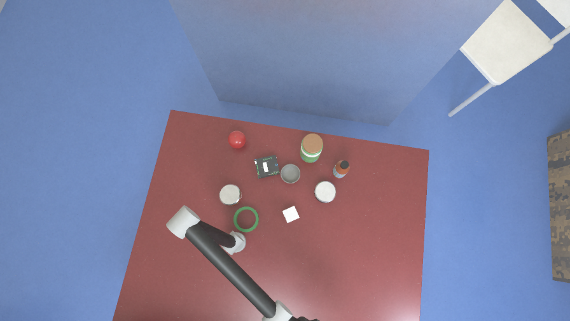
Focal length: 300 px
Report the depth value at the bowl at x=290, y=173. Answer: Roughly 4.1 feet from the viewpoint.
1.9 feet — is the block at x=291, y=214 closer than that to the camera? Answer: no
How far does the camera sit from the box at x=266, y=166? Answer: It's 4.0 feet away.
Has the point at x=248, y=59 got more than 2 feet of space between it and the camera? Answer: yes
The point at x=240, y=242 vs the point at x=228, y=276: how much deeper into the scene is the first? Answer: Something like 1.0 feet.
